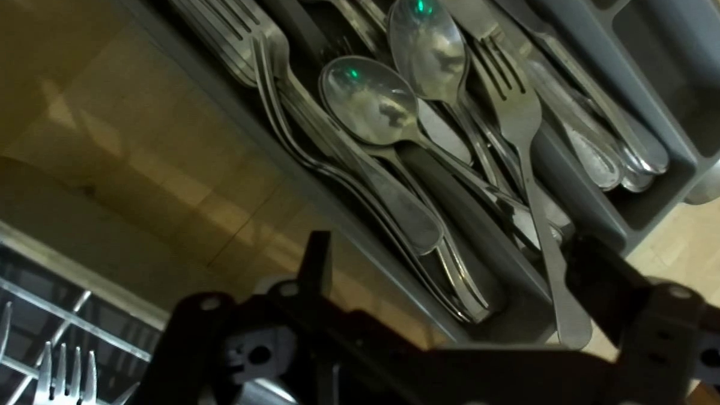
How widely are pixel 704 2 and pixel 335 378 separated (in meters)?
0.315

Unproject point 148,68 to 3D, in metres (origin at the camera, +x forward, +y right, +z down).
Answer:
(0.251, -0.120, -0.076)

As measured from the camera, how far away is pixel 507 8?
0.257 meters

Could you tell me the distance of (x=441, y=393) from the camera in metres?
0.072

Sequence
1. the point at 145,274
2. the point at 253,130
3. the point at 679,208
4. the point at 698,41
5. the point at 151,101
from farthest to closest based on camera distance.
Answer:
the point at 679,208, the point at 698,41, the point at 151,101, the point at 253,130, the point at 145,274

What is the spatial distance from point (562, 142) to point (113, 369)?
0.884 ft

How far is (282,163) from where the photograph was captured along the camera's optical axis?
231 mm

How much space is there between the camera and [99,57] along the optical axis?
245 millimetres

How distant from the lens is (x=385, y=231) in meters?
0.264

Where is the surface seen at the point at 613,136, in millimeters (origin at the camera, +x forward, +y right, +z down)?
(272, 157, -41)

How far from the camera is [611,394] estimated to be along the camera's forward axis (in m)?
0.072

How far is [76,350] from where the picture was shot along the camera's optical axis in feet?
0.706

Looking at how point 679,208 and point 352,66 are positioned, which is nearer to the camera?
point 352,66

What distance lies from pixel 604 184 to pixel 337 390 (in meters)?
0.241

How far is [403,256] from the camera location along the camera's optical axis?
269 millimetres

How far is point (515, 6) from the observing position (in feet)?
0.852

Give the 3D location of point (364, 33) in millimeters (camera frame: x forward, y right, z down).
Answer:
(248, 2, -95)

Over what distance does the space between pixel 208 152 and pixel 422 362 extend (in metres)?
0.216

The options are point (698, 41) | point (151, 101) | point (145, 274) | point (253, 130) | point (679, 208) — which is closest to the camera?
point (145, 274)

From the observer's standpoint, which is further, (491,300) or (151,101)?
(491,300)

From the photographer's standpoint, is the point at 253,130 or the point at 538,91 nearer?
the point at 253,130

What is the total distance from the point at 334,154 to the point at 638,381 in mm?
201

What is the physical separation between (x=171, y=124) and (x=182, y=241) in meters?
0.069
